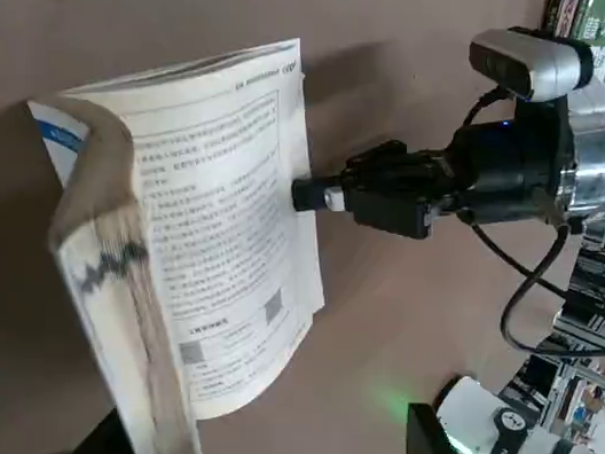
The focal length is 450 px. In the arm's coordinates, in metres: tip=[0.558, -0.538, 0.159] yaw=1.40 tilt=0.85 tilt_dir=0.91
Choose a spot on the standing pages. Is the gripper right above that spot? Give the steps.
Standing pages: at (141, 374)
Spot straight below the gripper: (96, 260)
Gap right in the image ≈ -0.044 m, ignoring height (the point only appears right of the landing spot because of the viewpoint)
Gap up in the image ≈ 0.045 m, ignoring height (the point only appears below the landing spot because of the viewpoint)
Image right, in the arm's axes = (cos(yaw), sin(yaw)) = (cos(1.40), sin(1.40)) = (0.170, 0.985)
Image up, in the arm's axes = (-sin(yaw), cos(yaw)) = (-0.985, 0.170)
Move = gap right · image right + gap up · image up = -0.044 · (0.170, 0.985) + 0.045 · (-0.985, 0.170) = (-0.052, -0.036) m
New position = tip + move = (0.558, -0.538) + (-0.052, -0.036) = (0.506, -0.574) m
Length of the move = √((-0.052)² + (-0.036)²) = 0.063 m
Lined up (within 0.02 m)? 0.063 ≥ 0.02, so no
